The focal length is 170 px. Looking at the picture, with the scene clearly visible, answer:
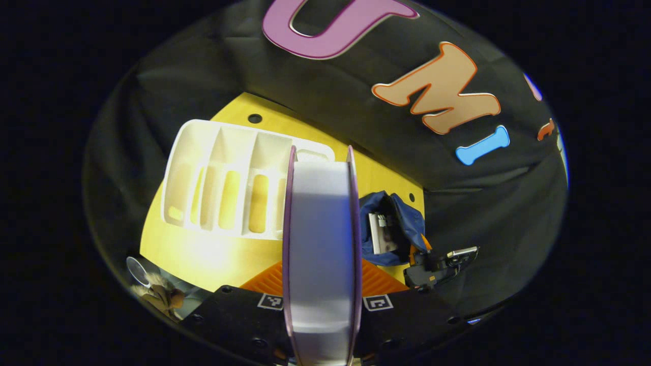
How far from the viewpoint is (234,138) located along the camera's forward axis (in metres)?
0.30

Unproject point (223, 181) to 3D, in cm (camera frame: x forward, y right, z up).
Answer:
(37.5, -27.6, 1.5)

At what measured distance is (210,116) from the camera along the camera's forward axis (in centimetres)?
48.1

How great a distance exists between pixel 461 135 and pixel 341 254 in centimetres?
53.7

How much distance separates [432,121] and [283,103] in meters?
0.47

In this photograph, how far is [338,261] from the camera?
0.07m

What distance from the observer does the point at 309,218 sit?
8.3 cm

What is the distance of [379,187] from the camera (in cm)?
66.5

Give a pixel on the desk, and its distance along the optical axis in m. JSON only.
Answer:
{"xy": [203, 254], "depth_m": 0.310}

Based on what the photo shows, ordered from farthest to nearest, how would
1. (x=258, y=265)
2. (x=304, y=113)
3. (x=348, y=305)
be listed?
(x=304, y=113) > (x=258, y=265) > (x=348, y=305)

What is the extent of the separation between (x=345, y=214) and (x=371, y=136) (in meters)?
0.50

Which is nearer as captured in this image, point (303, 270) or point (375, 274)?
point (303, 270)

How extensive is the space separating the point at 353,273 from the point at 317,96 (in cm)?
47.4

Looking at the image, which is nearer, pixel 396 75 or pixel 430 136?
pixel 396 75

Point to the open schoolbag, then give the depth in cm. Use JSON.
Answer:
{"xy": [394, 229], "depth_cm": 52.9}

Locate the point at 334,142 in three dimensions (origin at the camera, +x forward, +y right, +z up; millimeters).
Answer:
(623, 33, 199)

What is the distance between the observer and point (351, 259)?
2.96 inches

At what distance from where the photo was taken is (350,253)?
0.251 feet

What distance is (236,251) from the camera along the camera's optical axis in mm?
360
